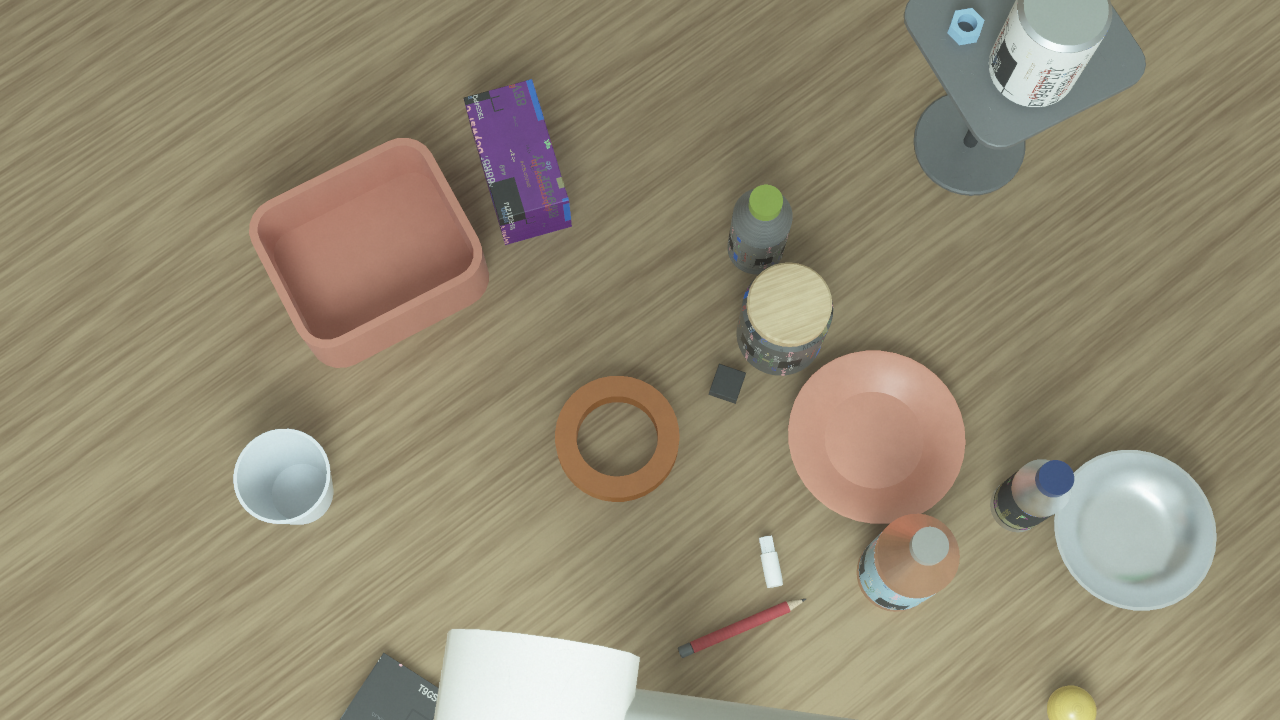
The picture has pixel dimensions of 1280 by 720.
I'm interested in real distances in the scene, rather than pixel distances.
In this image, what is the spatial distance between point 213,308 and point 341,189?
16.9cm

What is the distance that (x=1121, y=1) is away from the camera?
1.592 m

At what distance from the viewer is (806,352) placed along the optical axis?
1.416 metres

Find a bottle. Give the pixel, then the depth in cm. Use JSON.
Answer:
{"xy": [1032, 494], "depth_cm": 134.0}

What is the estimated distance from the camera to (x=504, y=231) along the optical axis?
1.484m

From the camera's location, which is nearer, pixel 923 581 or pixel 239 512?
pixel 923 581

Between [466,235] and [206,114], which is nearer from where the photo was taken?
[466,235]

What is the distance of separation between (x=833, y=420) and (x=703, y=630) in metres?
0.232

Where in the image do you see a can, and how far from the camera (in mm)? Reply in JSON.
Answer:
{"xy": [1046, 48], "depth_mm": 1209}

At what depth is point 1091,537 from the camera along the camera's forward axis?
1445 mm

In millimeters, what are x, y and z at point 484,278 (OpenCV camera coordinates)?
(-148, -77, 1484)

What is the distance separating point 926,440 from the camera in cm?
146.6

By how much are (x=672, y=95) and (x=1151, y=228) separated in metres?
0.488

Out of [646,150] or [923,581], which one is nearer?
[923,581]

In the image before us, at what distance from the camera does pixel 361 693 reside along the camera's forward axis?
1.396 m

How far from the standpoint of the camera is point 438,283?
4.944ft

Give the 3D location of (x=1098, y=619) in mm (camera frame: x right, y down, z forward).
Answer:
(419, 237, 1429)

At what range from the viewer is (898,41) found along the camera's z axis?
62.16 inches

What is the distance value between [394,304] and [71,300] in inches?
12.26
